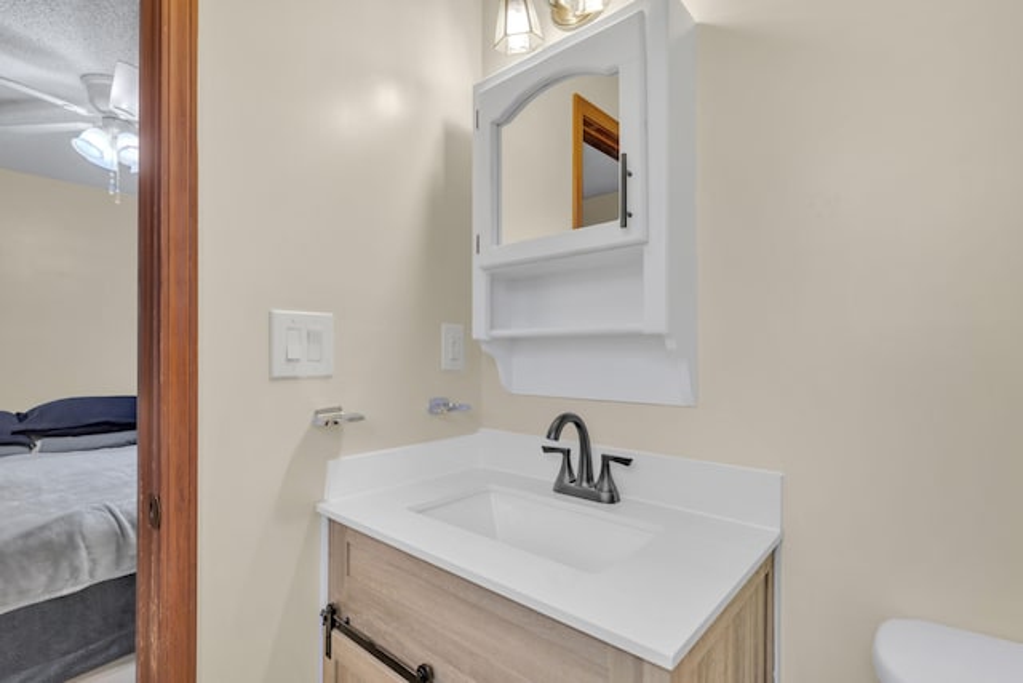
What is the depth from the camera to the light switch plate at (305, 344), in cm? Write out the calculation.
Opposite edges: (300, 311), (300, 378)
Physical size across the view ≈ 14.2 cm
Size in the image = 378 − 311 = 67 px
Focal length ≈ 460 px
Depth = focal length × physical size ÷ size in the image = 460 × 14.2 ÷ 67 = 97.5 cm
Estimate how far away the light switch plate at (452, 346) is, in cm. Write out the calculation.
Opposite edges: (452, 323), (452, 370)
Physical size across the view ≈ 13.2 cm
Size in the image = 370 − 323 = 47 px
Depth = focal length × physical size ÷ size in the image = 460 × 13.2 ÷ 47 = 129.2 cm
